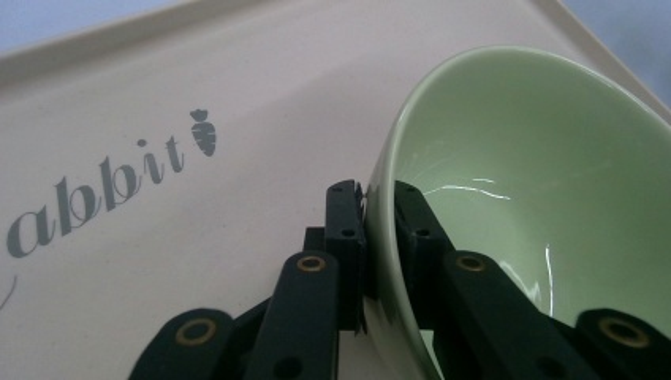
Question: Tell me the distance from the camera to the surface at (56, 268). Answer in m.
Answer: 0.099

Question: I want to know how far the surface at (598, 293) is from the camera. Answer in m.
Answer: 0.119

Question: Which of these is closer to the viewer: the surface at (225, 171) or the surface at (29, 319)?
Answer: surface at (29, 319)

Question: Assess if the surface at (49, 24) is at a larger distance from the camera than the surface at (117, 317). True or false?
Answer: true

Question: distance camera the surface at (146, 26)
Answer in m.
Answer: 0.130

Question: Report the point-to-point distance between the surface at (146, 26) and the surface at (598, 293). Answer in m.
Answer: 0.192

